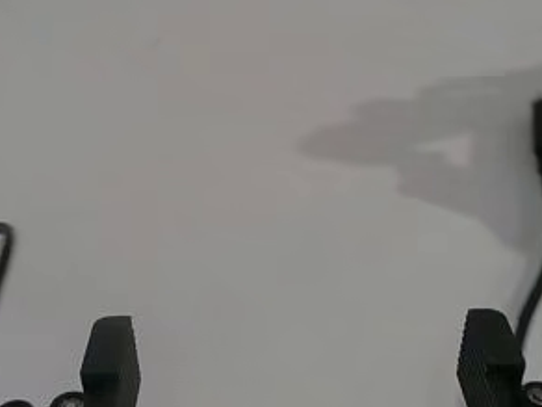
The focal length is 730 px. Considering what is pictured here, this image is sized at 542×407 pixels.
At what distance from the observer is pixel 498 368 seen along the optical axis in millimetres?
158

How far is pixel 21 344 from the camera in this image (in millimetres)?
347

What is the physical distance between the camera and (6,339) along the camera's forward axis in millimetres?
351

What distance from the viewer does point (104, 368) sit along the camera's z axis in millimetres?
157

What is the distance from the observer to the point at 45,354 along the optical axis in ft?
1.122

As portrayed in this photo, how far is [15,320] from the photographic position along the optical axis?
0.359 meters

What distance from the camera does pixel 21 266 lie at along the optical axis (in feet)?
1.251
